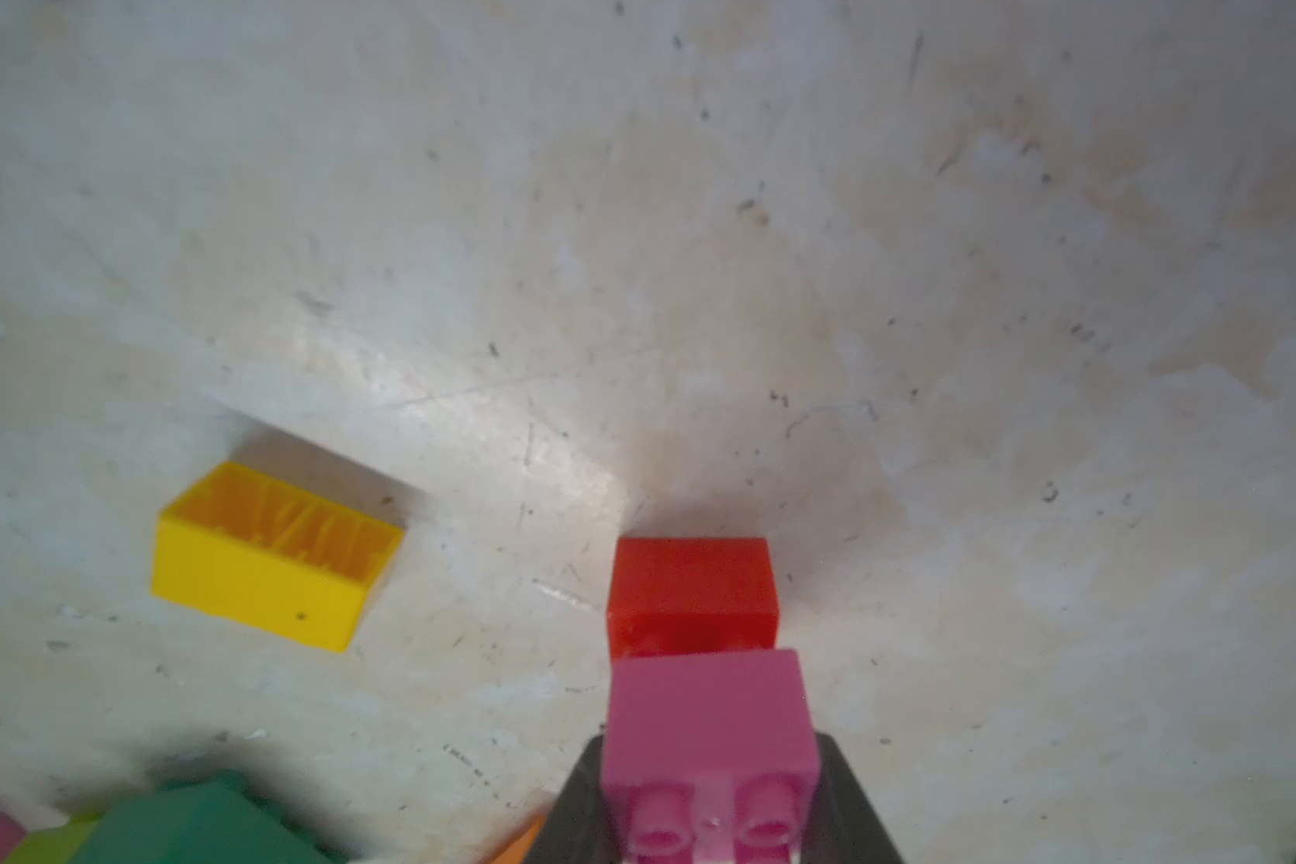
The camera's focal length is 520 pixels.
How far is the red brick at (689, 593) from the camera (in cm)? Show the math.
Physical size ~ 3.2 cm
Edges: (608, 599), (775, 587)
Apparent size = sqrt((775 - 608)**2 + (599 - 587)**2) = 167 px
Distance from the camera = focal length * physical size / apparent size = 520 * 3.2 / 167 = 10.0 cm
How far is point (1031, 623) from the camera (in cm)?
13.4
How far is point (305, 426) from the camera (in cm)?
9.6
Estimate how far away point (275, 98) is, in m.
0.070
